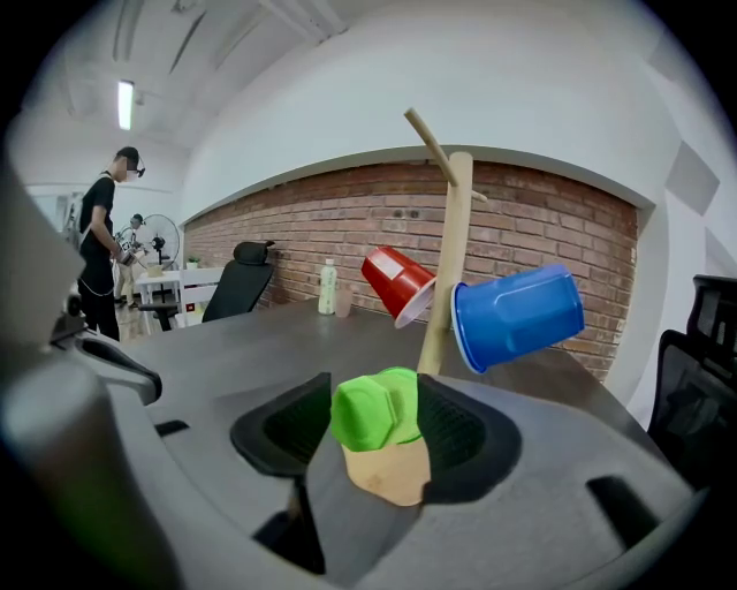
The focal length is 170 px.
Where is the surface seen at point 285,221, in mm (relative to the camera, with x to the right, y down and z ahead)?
(-539, -438, 1019)

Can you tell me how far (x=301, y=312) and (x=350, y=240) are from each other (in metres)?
0.413

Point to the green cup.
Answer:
[374, 409]

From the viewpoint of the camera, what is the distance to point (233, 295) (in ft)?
2.886

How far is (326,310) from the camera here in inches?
26.82

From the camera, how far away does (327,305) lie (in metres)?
0.679

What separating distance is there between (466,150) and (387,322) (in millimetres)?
712

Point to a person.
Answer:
(98, 255)

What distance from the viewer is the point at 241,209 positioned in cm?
127.6

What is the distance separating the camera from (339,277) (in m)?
0.874

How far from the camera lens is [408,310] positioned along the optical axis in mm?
161

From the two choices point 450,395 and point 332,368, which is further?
point 332,368

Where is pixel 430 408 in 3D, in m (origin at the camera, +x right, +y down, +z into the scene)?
(0.035, 0.068, 0.084)

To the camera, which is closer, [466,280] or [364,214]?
[466,280]

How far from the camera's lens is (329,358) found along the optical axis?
1.269 ft

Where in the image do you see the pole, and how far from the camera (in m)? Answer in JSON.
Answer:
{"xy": [449, 266], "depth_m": 0.139}

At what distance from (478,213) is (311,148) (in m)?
0.837

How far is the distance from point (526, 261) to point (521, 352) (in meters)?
0.669

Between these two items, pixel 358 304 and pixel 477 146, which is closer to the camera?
pixel 477 146

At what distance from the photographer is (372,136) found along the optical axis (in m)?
0.575
